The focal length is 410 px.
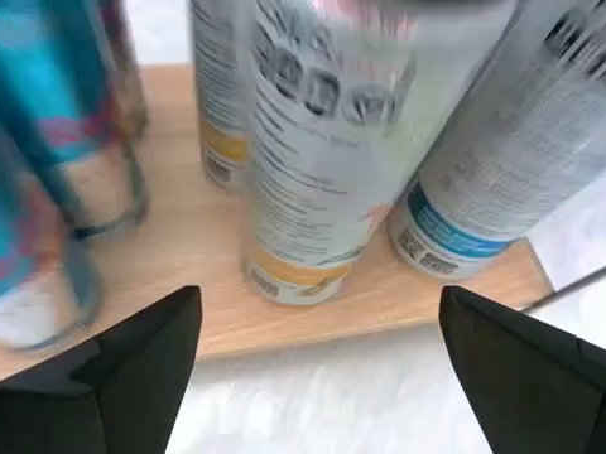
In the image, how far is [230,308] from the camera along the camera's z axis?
194 mm

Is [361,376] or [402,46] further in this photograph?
[361,376]

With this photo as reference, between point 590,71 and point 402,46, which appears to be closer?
point 402,46

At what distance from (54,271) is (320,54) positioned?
115 millimetres

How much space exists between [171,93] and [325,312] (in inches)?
6.63

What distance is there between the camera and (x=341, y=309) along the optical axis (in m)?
0.20

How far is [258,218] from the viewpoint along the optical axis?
0.483ft

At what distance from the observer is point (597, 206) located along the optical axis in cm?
33.6

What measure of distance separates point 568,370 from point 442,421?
0.629 ft

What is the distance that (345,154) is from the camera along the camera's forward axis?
106 mm

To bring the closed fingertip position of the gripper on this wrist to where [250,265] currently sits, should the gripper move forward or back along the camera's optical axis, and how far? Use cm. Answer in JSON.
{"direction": "forward", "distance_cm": 7.5}

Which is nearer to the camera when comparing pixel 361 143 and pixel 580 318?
pixel 361 143

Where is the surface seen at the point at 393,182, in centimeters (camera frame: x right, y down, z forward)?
(2.7, -1.3, 12.4)

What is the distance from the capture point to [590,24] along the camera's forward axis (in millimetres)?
107

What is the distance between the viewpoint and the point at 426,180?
0.19 metres

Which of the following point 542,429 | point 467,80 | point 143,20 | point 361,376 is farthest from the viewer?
point 143,20

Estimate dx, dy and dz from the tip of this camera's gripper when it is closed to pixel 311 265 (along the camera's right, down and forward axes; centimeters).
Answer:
(-0.1, -0.5, 4.8)

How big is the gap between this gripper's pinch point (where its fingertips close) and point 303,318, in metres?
0.09

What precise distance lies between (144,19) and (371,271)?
30.9 centimetres

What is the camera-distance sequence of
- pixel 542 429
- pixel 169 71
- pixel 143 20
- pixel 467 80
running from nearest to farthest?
pixel 542 429 < pixel 467 80 < pixel 169 71 < pixel 143 20

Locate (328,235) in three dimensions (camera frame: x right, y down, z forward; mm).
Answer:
(8, 3, 140)

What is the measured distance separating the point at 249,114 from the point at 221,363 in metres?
0.16

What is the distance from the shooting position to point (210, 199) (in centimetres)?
22.2

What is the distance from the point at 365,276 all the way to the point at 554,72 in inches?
4.90

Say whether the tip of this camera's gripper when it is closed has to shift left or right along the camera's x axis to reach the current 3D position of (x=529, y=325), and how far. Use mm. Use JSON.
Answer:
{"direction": "right", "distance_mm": 40}

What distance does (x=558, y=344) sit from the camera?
7.3 cm

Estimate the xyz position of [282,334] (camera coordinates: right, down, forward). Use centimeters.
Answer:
(-1.0, 5.1, 19.2)
